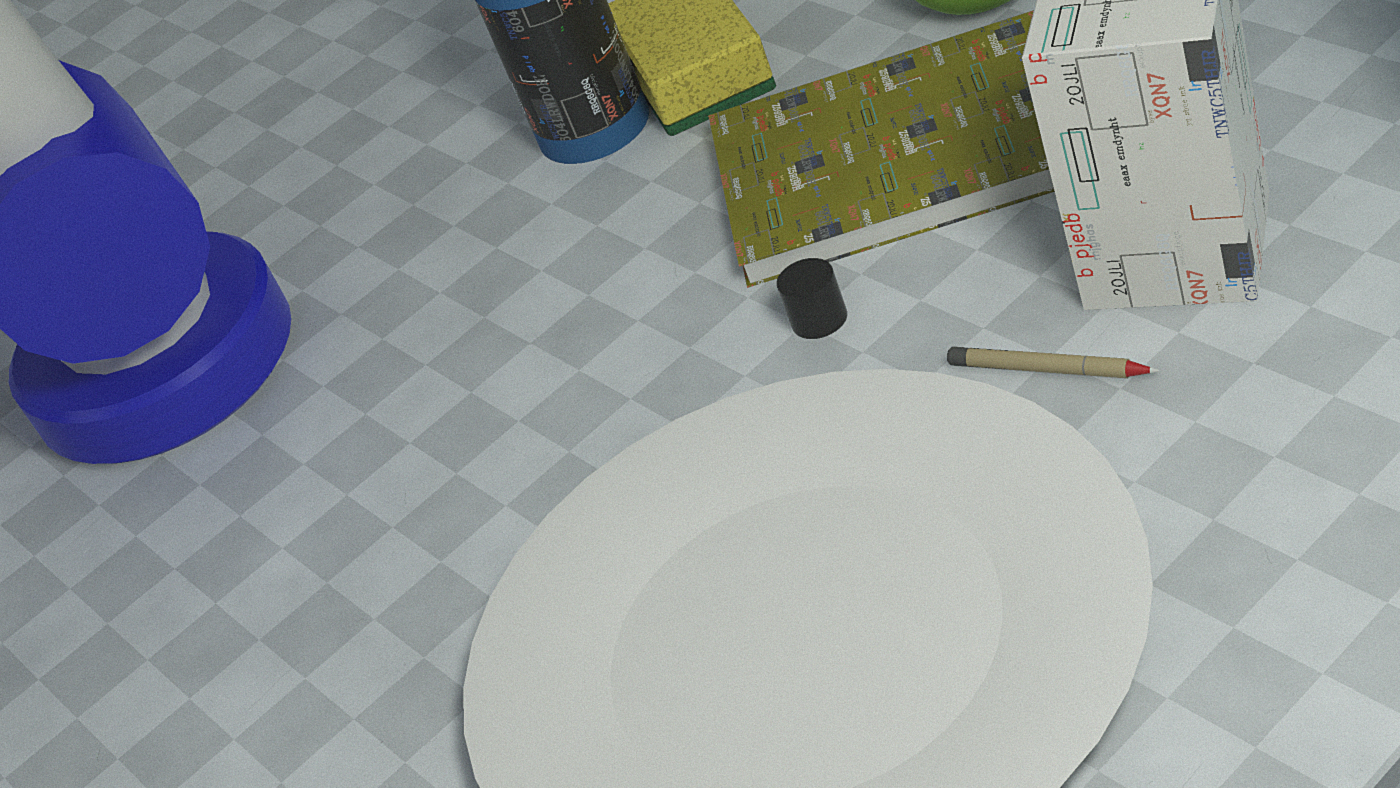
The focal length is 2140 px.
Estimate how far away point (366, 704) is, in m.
0.839
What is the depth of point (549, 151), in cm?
107.4
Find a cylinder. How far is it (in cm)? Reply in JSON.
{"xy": [812, 298], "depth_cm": 90.2}
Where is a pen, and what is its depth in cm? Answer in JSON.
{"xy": [1046, 362], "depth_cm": 85.3}
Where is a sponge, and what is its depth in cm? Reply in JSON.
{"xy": [692, 57], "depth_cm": 104.7}
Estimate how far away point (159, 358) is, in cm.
99.3
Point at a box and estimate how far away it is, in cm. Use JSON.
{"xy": [1151, 148], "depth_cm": 81.1}
